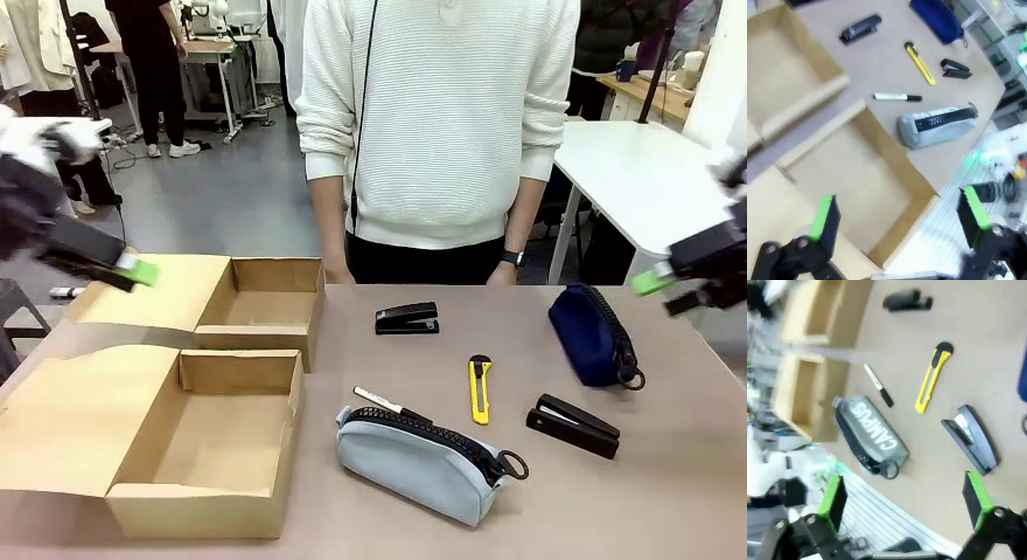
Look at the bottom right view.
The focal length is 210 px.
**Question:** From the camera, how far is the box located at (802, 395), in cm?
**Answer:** approx. 70.3 cm

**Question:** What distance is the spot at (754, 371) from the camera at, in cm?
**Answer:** approx. 225.6 cm

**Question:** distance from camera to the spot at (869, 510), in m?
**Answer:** approx. 0.737 m

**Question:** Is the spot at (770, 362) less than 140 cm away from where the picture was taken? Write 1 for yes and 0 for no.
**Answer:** 0

